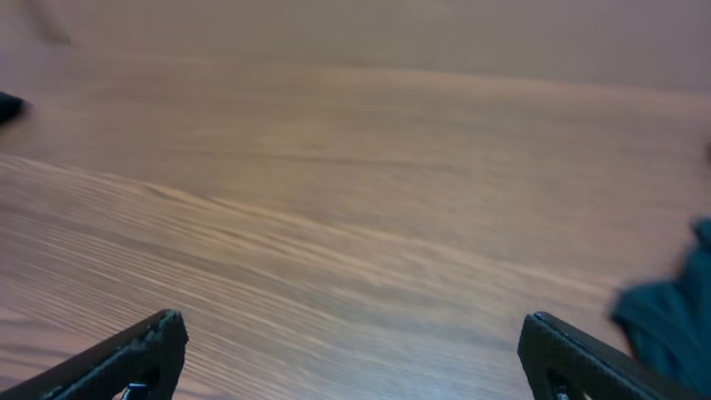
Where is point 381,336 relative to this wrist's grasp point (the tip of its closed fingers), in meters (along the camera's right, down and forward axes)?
(0.021, 0.062, 0.159)

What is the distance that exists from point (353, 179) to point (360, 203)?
4.0 centimetres

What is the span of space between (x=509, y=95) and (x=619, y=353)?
0.511 metres

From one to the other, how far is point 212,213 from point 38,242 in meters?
0.167

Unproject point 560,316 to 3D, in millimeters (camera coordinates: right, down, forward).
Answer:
(150, 85, 257)

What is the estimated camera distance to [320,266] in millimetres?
304

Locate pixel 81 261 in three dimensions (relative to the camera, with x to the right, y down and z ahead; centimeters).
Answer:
(-24.5, 5.7, 32.3)

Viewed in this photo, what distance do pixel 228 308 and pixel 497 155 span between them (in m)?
0.320

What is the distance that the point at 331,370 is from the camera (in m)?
0.238

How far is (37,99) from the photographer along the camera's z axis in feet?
1.971

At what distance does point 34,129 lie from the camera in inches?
20.40

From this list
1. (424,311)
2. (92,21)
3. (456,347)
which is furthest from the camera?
(92,21)

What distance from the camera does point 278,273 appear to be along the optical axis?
11.83 inches

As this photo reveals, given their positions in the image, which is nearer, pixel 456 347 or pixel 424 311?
pixel 456 347

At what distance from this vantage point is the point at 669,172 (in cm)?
36.6

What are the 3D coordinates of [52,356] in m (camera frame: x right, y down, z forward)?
(-0.216, 0.114, 0.257)

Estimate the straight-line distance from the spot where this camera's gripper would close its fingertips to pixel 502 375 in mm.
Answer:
183

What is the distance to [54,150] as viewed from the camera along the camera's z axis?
18.58 inches

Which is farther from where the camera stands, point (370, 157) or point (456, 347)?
point (370, 157)

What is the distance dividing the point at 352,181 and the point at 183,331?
297 mm

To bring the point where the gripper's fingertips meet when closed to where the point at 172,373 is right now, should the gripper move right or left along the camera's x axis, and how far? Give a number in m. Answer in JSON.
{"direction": "left", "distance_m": 0.045}

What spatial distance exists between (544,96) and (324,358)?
465 mm

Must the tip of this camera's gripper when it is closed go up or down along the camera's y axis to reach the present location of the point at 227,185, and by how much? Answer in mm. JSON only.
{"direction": "up", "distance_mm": 49}

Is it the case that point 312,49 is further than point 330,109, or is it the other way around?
point 312,49

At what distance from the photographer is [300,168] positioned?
41.1 centimetres

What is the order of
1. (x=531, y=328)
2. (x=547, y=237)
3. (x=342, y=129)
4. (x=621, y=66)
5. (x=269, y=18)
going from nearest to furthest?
(x=531, y=328), (x=547, y=237), (x=342, y=129), (x=621, y=66), (x=269, y=18)

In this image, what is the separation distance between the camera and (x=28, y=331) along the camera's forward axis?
27.3 centimetres
